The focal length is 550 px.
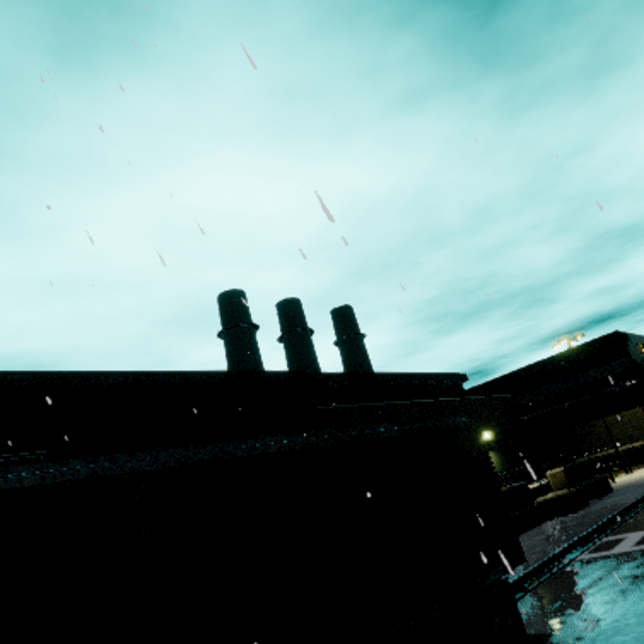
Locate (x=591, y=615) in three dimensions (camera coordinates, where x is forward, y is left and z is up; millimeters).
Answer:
(10746, -5095, -5457)

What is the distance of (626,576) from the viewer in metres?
12.8

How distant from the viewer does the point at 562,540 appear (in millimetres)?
18569

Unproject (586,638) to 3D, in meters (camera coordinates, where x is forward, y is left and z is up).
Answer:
(9.64, -4.47, -5.25)

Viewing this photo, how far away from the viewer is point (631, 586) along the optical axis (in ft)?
39.0

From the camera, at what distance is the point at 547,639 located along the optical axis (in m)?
10.2

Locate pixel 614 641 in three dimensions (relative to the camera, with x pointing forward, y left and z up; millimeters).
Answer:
(9104, -4656, -5015)

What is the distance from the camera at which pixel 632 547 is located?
15.7 m

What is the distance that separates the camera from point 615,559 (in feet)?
48.8

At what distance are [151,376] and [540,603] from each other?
18.4m

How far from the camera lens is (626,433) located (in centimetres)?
4381

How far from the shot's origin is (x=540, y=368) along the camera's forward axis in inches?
2092

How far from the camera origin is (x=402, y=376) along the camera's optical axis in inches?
1575
